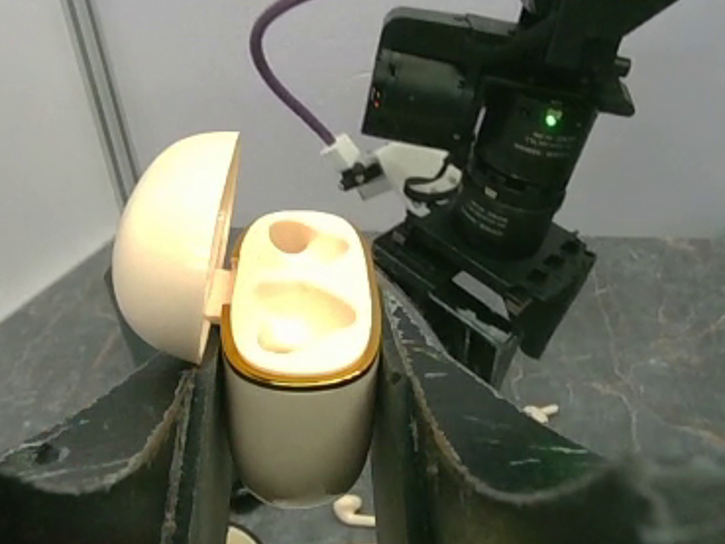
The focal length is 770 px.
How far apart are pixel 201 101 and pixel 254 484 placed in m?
0.848

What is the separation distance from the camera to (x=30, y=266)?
0.865m

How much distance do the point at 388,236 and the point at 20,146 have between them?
1.824 feet

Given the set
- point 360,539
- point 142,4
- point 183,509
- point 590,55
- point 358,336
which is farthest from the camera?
point 142,4

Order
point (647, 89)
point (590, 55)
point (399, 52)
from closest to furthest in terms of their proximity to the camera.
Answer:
point (590, 55), point (399, 52), point (647, 89)

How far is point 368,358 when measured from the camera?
106mm

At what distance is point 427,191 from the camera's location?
462 millimetres

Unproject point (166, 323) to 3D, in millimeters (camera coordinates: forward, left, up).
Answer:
(107, 27, -7)

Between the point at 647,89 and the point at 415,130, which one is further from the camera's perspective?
the point at 647,89

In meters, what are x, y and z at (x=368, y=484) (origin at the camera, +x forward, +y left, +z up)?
(0.506, -0.003, -0.135)

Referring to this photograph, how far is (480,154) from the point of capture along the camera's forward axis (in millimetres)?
409

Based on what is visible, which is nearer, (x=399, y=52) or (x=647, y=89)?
(x=399, y=52)

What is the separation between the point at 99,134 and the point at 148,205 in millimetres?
915

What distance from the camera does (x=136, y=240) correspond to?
0.106 meters

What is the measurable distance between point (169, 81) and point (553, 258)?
0.612m

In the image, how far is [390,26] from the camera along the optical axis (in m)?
0.379

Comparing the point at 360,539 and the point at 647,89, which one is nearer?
the point at 360,539

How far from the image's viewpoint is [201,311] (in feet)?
0.348

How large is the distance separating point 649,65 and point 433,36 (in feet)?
1.403

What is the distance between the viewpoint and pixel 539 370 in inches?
23.30

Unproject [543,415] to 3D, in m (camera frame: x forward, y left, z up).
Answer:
(0.532, -0.120, -0.095)

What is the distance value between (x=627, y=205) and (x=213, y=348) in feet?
2.464

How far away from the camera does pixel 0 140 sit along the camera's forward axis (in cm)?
81.2
